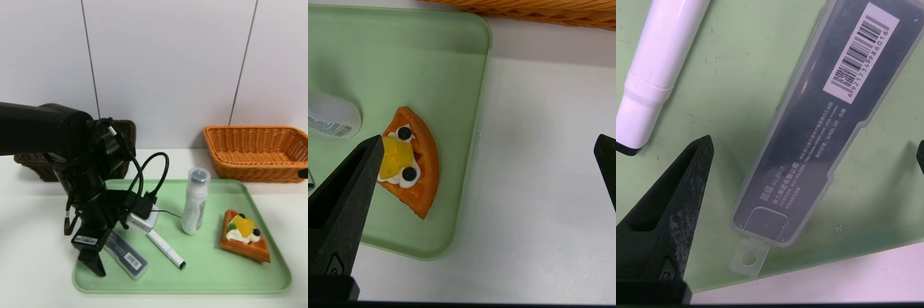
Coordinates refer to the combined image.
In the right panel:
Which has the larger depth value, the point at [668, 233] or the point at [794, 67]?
point at [794, 67]
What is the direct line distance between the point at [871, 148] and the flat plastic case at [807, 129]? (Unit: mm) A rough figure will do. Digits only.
39
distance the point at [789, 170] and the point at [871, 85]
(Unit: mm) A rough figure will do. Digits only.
50
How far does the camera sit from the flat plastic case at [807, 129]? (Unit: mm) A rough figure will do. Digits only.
114
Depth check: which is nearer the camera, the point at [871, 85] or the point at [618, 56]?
point at [871, 85]
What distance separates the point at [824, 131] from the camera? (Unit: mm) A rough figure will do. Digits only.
114
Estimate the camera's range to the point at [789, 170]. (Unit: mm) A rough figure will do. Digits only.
124
